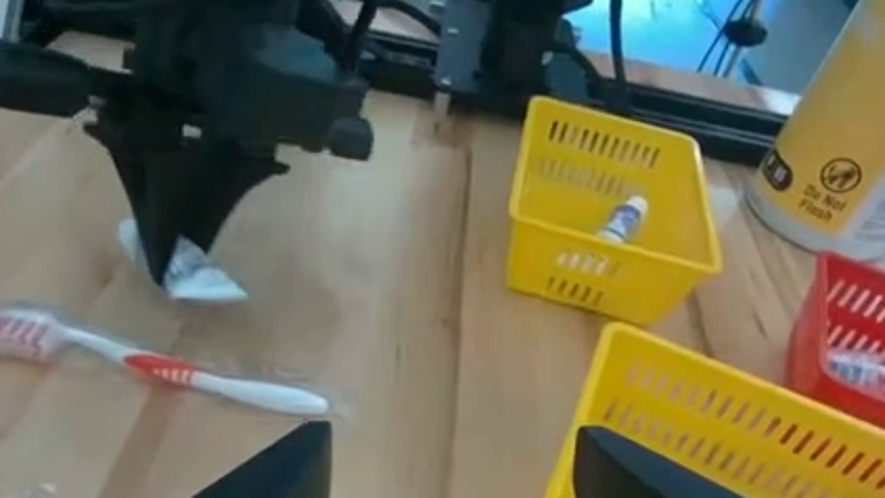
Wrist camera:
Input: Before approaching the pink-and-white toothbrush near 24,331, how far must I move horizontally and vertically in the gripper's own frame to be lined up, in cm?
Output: Left: 18.0 centimetres, down: 5.1 centimetres.
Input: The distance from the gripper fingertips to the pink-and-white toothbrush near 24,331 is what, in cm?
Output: 26.5 centimetres.
